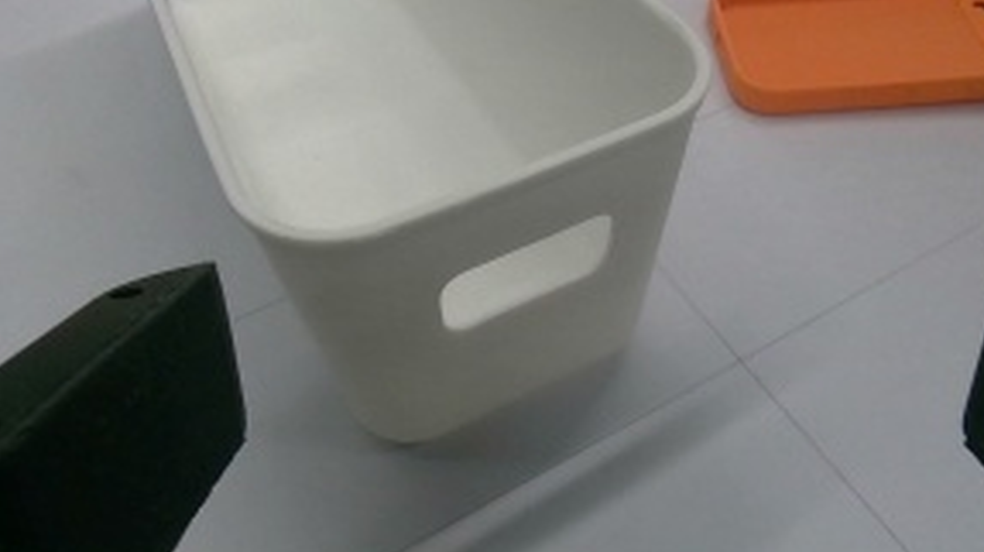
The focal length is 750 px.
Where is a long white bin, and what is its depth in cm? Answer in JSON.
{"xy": [447, 87], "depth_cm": 28.5}
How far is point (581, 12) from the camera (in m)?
0.187
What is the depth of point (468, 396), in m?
0.193
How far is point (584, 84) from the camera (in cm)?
20.1
